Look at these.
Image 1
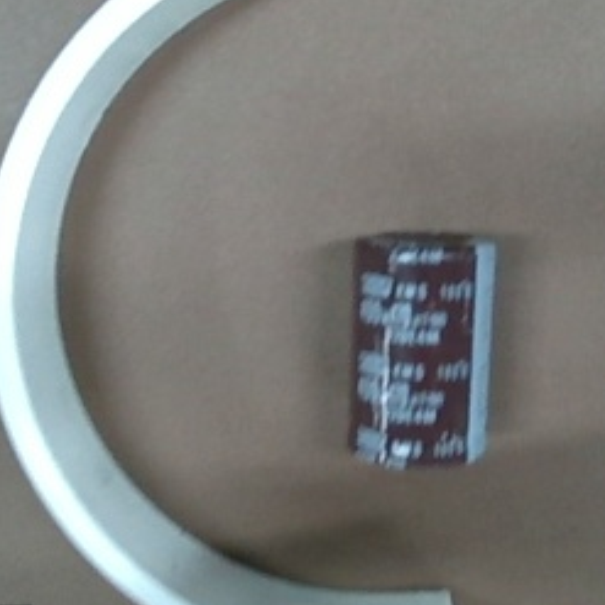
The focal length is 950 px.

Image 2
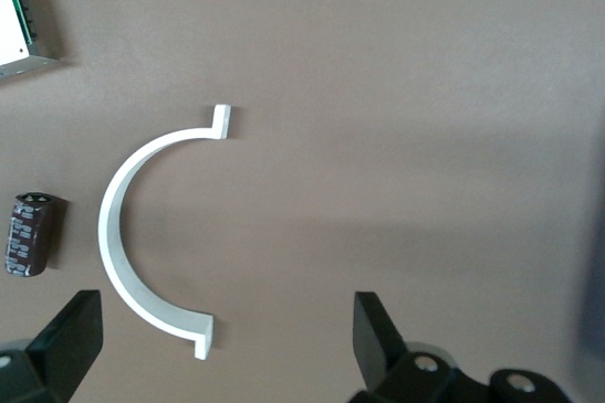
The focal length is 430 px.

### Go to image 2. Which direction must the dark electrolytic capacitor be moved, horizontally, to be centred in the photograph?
right

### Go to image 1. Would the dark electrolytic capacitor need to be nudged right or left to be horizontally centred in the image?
left

